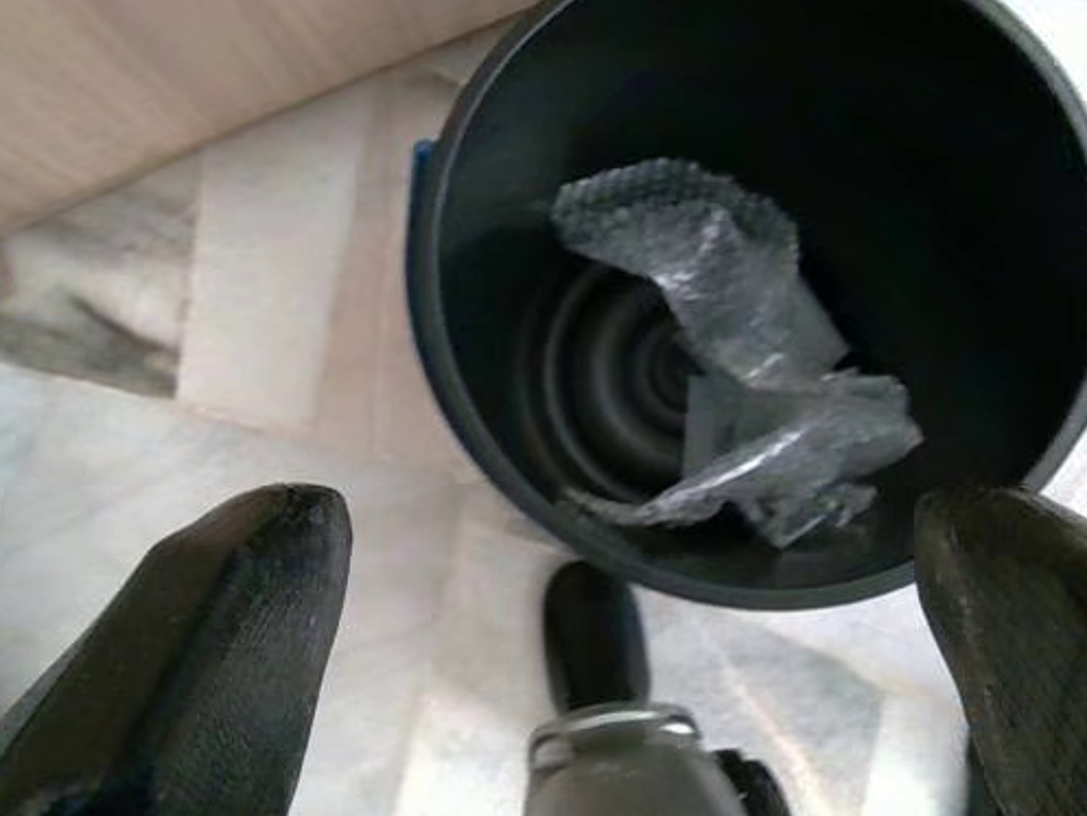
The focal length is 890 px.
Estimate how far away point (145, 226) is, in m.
0.673
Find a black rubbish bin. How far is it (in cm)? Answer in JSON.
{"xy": [1044, 167], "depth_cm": 38.2}
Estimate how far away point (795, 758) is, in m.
0.621
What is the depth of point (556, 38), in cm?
38.2
